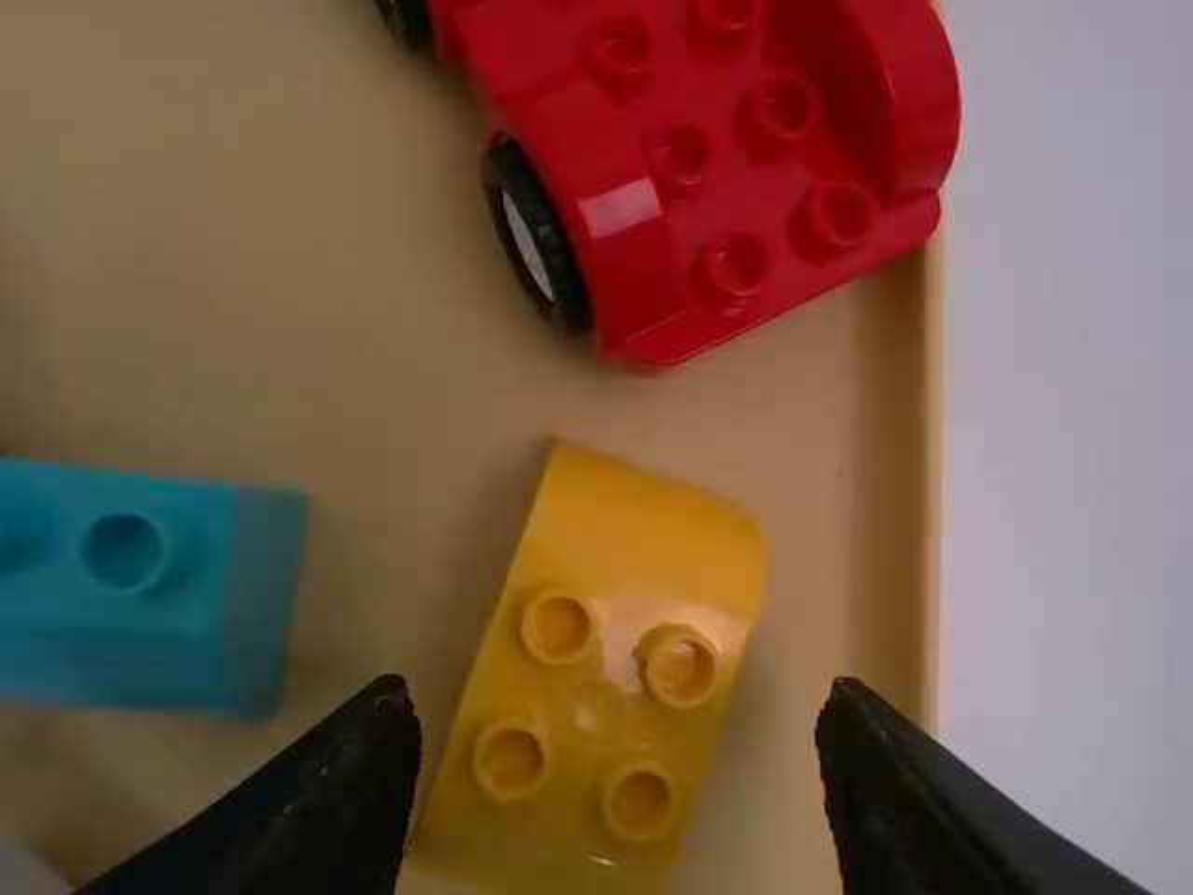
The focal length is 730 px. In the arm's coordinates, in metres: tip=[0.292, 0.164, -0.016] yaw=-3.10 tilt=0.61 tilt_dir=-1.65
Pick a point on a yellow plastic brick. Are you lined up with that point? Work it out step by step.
Yellow plastic brick: at (597, 702)
Going straight down, the gripper lands at: (616, 718)
Offset right in the image ≈ -0.003 m
Offset up in the image ≈ 0.003 m
Image right, in the arm's axes = (cos(yaw), sin(yaw)) = (cos(-3.10), sin(-3.10)) = (-0.999, -0.042)
Image up, in the arm's axes = (-sin(yaw), cos(yaw)) = (0.042, -0.999)
Move = offset right × image right + offset up × image up = -0.003 × (-0.999, -0.042) + 0.003 × (0.042, -0.999) = (0.003, -0.003) m
New position = tip + move = (0.292, 0.164) + (0.003, -0.003) = (0.295, 0.161) m
Distance to move = √(0.003² + (-0.003)²) = 0.004 m
Lined up (within 0.02 m)? 0.004 < 0.02, so yes
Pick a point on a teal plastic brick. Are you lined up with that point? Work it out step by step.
Teal plastic brick: at (157, 588)
Going straight down, the gripper lands at: (616, 718)
Offset right in the image ≈ -0.050 m
Offset up in the image ≈ 0.018 m
Image right, in the arm's axes = (cos(yaw), sin(yaw)) = (cos(-3.10), sin(-3.10)) = (-0.999, -0.042)
Image up, in the arm's axes = (-sin(yaw), cos(yaw)) = (0.042, -0.999)
Move = offset right × image right + offset up × image up = -0.050 × (-0.999, -0.042) + 0.018 × (0.042, -0.999) = (0.051, -0.016) m
New position = tip + move = (0.292, 0.164) + (0.051, -0.016) = (0.343, 0.148) m
Distance to move = √(0.051² + (-0.016)²) = 0.053 m
Lined up (within 0.02 m)? 0.053 ≥ 0.02, so no
